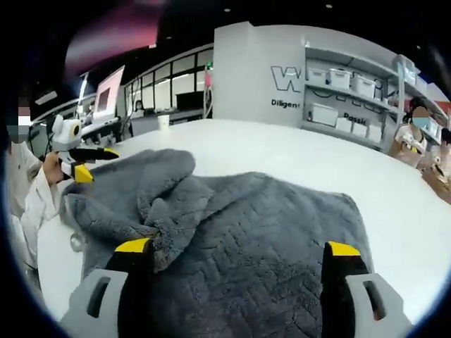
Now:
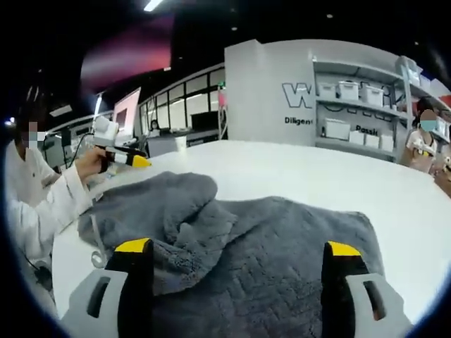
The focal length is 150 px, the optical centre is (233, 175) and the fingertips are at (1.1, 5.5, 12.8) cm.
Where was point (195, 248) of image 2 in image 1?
[167, 226]
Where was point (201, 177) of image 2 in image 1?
[179, 152]
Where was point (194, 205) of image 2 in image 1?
[170, 180]
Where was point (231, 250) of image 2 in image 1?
[205, 226]
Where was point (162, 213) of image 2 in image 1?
[137, 189]
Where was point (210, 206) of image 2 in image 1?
[186, 181]
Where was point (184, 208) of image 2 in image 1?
[158, 183]
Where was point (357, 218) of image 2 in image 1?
[342, 200]
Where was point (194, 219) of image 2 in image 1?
[169, 194]
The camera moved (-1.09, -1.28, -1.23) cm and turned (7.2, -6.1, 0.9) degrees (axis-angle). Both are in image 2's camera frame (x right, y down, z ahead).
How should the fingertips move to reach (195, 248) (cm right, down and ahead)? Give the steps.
Match in image 1: (167, 226)
Lens distortion: too large to triangulate
Depth by eye ≈ 17.4 cm
Right of the camera ≈ -5.0 cm
Down from the camera ≈ 9.6 cm
Offset = (right, down, depth) - fingertips = (-5.0, 9.6, 17.4) - (1.1, 5.5, 12.8) = (-6.1, 4.1, 4.6) cm
Between the fingers? no
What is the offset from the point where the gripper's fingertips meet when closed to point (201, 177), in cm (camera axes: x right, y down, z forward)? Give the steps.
Match in image 1: (179, 152)
Lens distortion: small
With the camera's turn undone = (179, 152) rotated by (-7.2, 6.1, -0.9) degrees = (197, 172)
Shift in y = 172 - 177 = -5 px, too small to triangulate
Depth by eye ≈ 32.5 cm
Right of the camera ≈ -7.2 cm
Down from the camera ≈ 0.5 cm
Offset = (right, down, depth) - fingertips = (-7.2, 0.5, 32.5) - (1.1, 5.5, 12.8) = (-8.3, -5.0, 19.7) cm
Between the fingers? no
